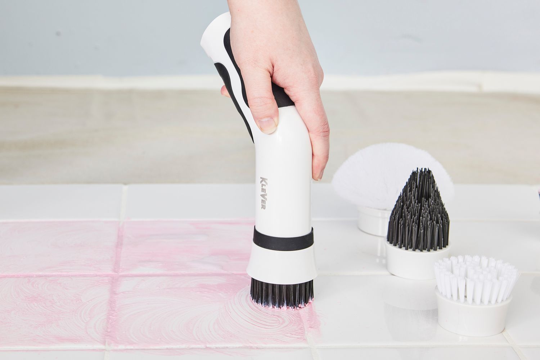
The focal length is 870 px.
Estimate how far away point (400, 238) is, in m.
0.834
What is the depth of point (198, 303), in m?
0.790
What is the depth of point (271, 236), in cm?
74.4
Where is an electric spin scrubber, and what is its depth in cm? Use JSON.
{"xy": [274, 187], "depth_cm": 72.8}
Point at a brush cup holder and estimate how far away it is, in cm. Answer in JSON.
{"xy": [471, 316], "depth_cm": 72.7}
